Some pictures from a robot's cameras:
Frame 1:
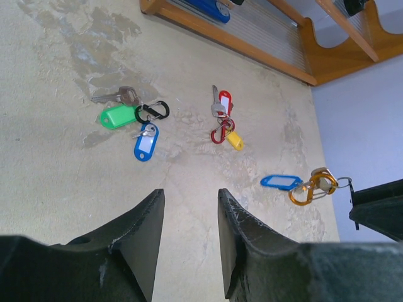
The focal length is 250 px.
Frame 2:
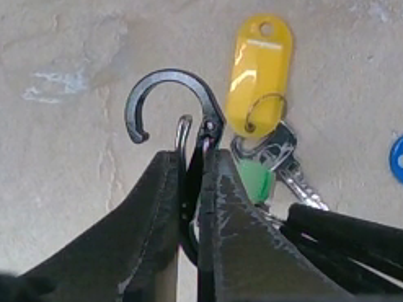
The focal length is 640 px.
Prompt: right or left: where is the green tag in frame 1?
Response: left

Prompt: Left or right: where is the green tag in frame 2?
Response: right

